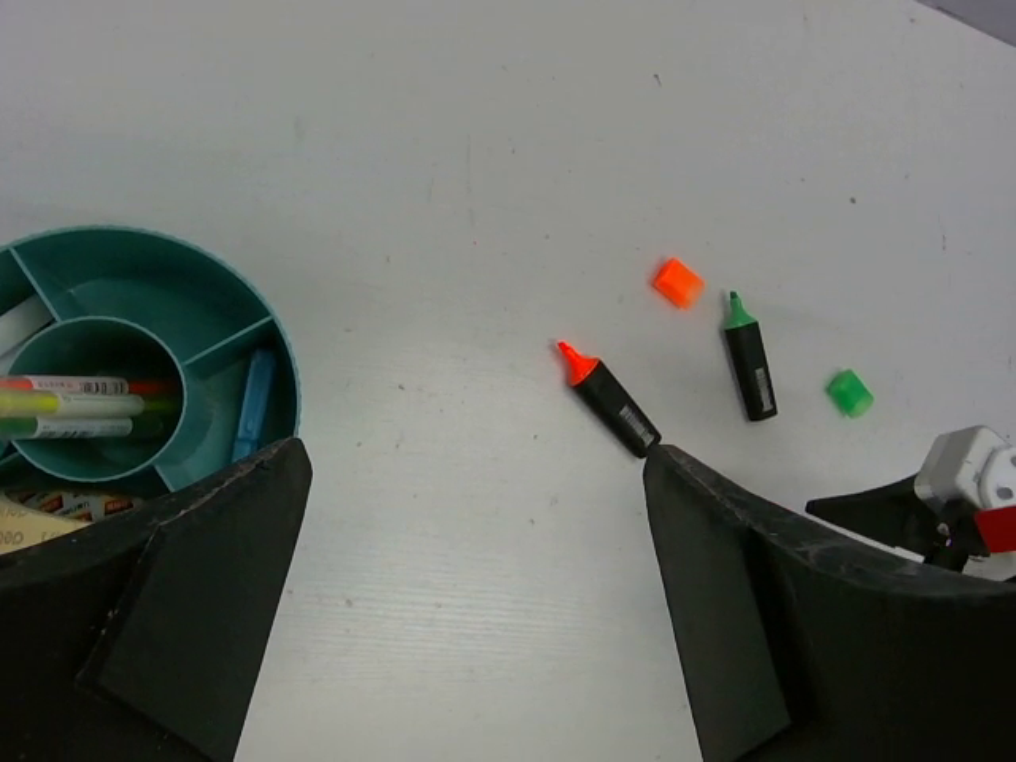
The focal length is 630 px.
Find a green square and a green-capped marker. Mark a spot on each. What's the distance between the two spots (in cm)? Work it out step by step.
Green square: at (850, 392), depth ≈ 49.5 cm
Green-capped marker: at (750, 357), depth ≈ 46.2 cm
Gap across the image ≈ 9.8 cm
Depth gap = 49.5 - 46.2 = 3.3 cm
Straight-line distance = √(gap across the image² + depth gap²) = √(9.8² + 3.3²) = 10.3 cm
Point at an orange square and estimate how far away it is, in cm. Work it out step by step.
Position in the image: (678, 281)
Edge pixels: (658, 268), (696, 299)
Size in pixels = √((696 - 658)² + (299 - 268)²) = 49 px
True size ≈ 3.6 cm
Distance = focal length · true size / size in pixels = 630 · 3.6 / 49 = 46.3 cm
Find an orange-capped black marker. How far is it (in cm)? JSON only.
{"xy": [611, 402], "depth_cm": 42.0}
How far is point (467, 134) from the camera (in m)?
0.42
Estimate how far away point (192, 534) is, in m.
0.10
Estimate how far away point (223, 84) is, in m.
0.37
